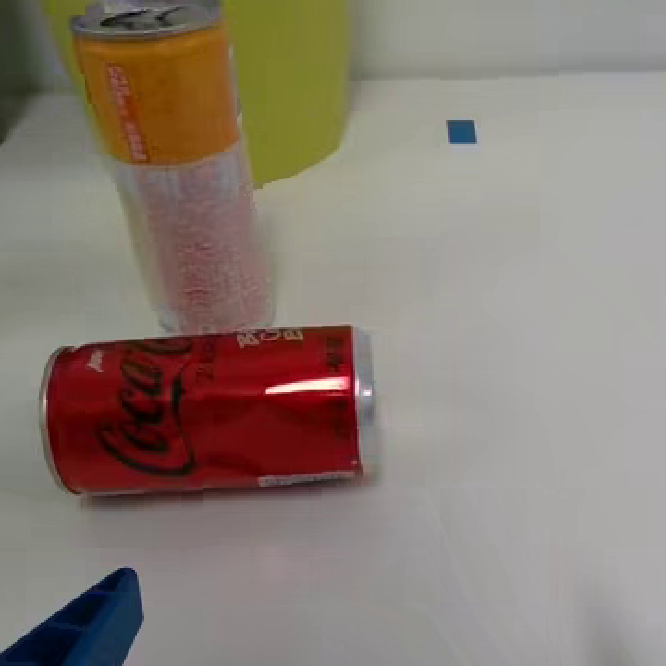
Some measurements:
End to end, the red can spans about 10.4 cm.
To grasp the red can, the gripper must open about 5.0 cm.
